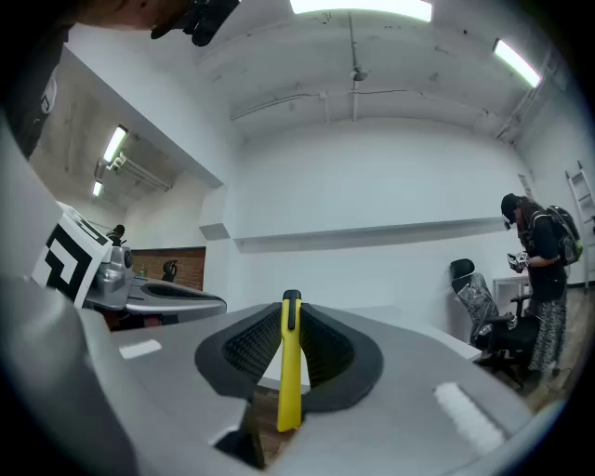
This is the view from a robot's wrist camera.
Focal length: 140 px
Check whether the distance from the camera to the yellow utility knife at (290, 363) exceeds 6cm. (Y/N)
Y
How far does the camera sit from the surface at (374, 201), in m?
About 1.151m from the camera.
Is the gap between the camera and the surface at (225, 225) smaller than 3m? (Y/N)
Y
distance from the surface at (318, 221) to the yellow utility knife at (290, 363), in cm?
Somewhere around 119.7cm.
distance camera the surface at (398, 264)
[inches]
Roughly 43.3in from the viewpoint.
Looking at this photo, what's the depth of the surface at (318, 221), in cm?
123.7cm.
